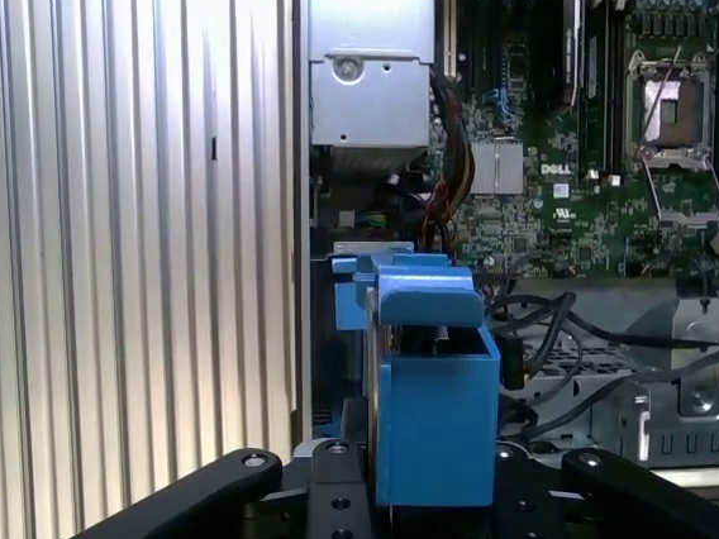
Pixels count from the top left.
**For my depth test, please say which of point x=372, y=464 and point x=587, y=335 is the farther object.
a) point x=587, y=335 b) point x=372, y=464**
a

**What's the z-distance of point x=560, y=98 from the camera?
a) 20.0 cm b) 6.4 cm c) 35.3 cm d) 11.3 cm**
c

**I'd like the distance from the camera to point x=472, y=514.
a) 5.5 cm b) 10.0 cm c) 18.0 cm**
b

**What's the camera's distance to point x=300, y=349?
a) 25.9 cm b) 46.5 cm**
a

**depth from camera for point x=555, y=257
a) 66.4 cm b) 42.4 cm**
b

